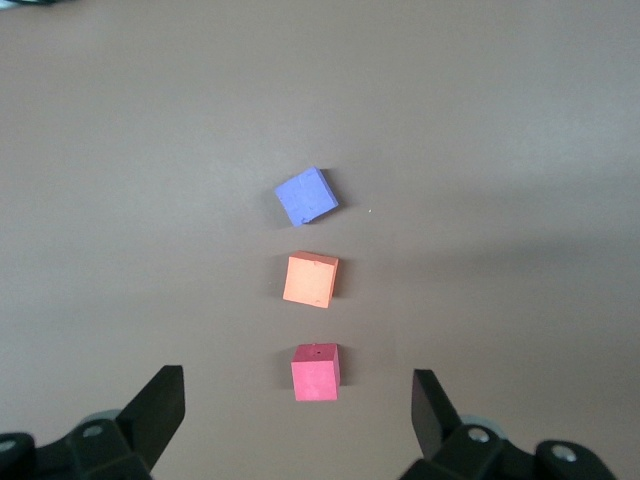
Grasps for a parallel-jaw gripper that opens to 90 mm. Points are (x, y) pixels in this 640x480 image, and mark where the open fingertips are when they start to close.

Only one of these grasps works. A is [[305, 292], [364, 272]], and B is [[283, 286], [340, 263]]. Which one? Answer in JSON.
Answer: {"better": "B", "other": "finger_hits_object"}

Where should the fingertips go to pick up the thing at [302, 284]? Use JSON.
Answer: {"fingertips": [[283, 271], [341, 282]]}

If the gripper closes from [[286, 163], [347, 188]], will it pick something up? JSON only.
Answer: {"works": false, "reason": "slips"}

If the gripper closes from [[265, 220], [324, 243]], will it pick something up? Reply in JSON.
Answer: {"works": false, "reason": "slips"}

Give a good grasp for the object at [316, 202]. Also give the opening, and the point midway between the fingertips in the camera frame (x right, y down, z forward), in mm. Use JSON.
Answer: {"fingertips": [[282, 211], [334, 182]], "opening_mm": 82, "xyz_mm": [-20, -65, 531]}

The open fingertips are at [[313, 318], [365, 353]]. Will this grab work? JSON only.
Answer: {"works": false, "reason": "misses"}

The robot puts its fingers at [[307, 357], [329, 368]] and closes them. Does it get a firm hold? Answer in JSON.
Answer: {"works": false, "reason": "too_narrow"}

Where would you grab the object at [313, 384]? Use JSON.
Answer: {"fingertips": [[290, 371], [345, 369]]}

